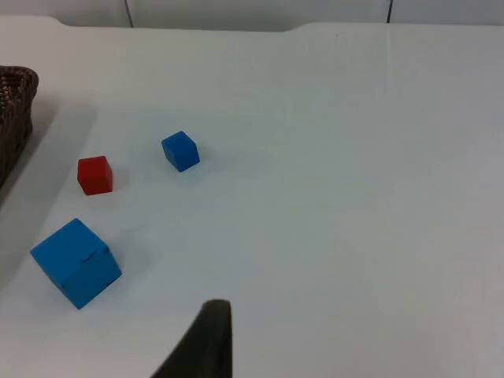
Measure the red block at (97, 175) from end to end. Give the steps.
Physical size ≈ 3.7 cm
Edges: (77, 178), (112, 173)
Apparent size = sqrt((112 - 77)^2 + (178 - 173)^2) = 35 px
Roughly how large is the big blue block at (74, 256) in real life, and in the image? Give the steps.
Physical size ≈ 6.6 cm
Edges: (55, 233), (102, 290)
Apparent size = sqrt((102 - 55)^2 + (290 - 233)^2) = 74 px
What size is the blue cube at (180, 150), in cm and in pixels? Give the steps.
Physical size ≈ 3.9 cm
Edges: (172, 135), (189, 166)
Apparent size = sqrt((189 - 172)^2 + (166 - 135)^2) = 35 px
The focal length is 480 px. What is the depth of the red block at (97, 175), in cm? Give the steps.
Depth = focal length * physical size / apparent size = 480 * 3.7 / 35 = 50.7 cm
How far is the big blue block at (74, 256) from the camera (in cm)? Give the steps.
Depth = focal length * physical size / apparent size = 480 * 6.6 / 74 = 42.8 cm
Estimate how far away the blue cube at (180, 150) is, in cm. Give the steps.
Depth = focal length * physical size / apparent size = 480 * 3.9 / 35 = 53.5 cm
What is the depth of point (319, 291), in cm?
43.3
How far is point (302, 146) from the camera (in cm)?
55.7
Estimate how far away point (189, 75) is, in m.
0.661
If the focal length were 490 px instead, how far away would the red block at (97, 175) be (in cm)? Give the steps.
Depth = focal length * physical size / apparent size = 490 * 3.7 / 35 = 51.8 cm
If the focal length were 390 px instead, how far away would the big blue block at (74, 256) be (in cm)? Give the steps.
Depth = focal length * physical size / apparent size = 390 * 6.6 / 74 = 34.8 cm
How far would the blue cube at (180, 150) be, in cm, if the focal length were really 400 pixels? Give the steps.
Depth = focal length * physical size / apparent size = 400 * 3.9 / 35 = 44.6 cm
